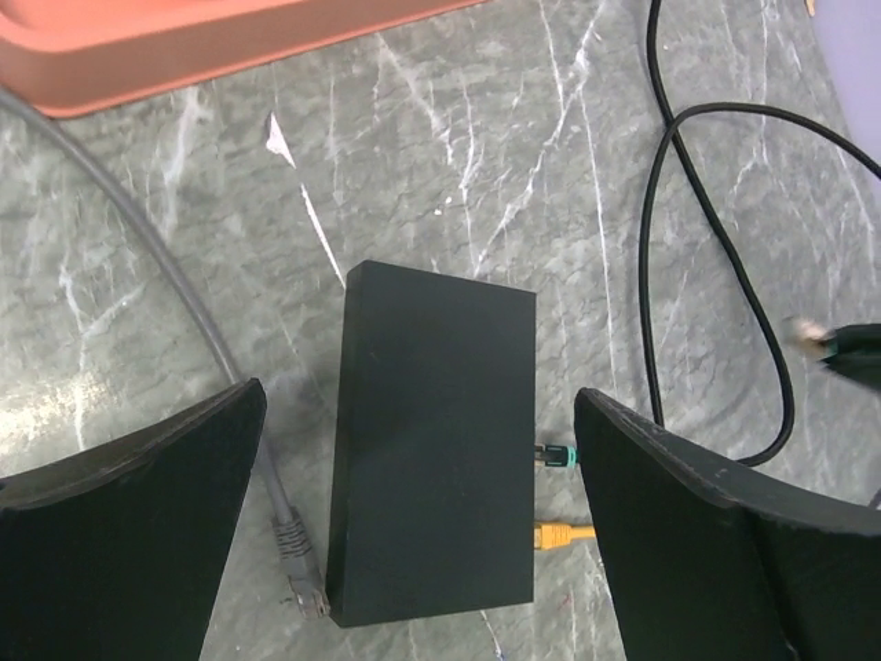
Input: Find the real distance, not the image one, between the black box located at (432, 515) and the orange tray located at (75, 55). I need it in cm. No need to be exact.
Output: 23
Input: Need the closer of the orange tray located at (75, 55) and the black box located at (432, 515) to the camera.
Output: orange tray
